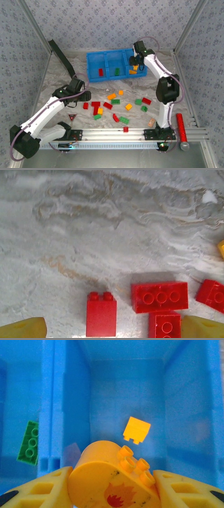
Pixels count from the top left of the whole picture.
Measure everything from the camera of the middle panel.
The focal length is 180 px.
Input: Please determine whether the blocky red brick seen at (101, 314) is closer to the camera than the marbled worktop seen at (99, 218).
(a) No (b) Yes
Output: (b)
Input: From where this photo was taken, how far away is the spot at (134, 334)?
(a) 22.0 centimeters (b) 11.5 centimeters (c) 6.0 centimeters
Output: (a)
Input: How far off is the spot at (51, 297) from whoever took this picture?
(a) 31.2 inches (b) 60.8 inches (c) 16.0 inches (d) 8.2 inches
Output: (d)
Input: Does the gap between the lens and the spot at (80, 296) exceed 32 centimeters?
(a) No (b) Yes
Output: (a)
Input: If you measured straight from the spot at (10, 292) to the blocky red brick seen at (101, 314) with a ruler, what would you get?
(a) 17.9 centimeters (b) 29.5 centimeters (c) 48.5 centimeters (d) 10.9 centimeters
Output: (d)
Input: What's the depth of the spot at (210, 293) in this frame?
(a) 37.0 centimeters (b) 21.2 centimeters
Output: (b)
